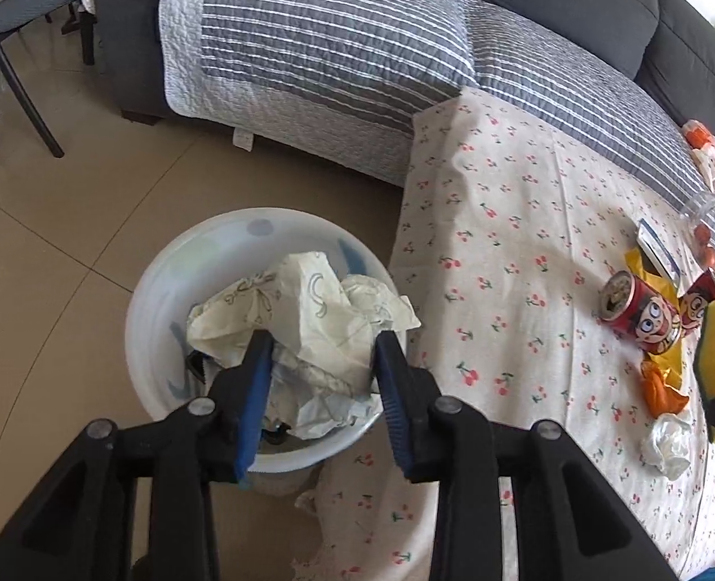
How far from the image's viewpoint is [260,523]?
398 mm

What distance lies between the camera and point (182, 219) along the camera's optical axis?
583 millimetres

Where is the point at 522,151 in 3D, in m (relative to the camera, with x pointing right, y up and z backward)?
(0.196, 0.155, -0.349)

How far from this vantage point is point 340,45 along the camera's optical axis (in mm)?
410

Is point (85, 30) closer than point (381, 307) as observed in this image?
No

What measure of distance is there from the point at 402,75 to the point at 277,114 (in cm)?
23.8

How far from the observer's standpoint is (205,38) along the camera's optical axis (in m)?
0.42

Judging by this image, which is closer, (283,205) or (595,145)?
(595,145)

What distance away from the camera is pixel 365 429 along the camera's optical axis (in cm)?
19.4

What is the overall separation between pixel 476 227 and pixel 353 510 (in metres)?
0.24

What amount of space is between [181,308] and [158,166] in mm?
537

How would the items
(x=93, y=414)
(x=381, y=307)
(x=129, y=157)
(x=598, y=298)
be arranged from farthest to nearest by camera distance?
1. (x=129, y=157)
2. (x=93, y=414)
3. (x=598, y=298)
4. (x=381, y=307)

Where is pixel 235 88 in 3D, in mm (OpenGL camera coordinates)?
(-209, 352, -506)

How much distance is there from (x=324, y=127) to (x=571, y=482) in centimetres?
58.7

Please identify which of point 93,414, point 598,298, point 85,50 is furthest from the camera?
point 85,50

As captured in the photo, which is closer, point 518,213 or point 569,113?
point 518,213

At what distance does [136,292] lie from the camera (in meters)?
0.20

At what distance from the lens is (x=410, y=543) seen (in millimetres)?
159

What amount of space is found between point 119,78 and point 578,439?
982 millimetres

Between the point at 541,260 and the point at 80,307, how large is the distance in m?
0.66

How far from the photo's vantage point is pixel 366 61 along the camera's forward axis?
1.379ft

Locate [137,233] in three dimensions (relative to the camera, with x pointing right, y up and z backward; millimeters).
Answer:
(-409, 100, -549)

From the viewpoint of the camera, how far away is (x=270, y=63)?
1.484ft
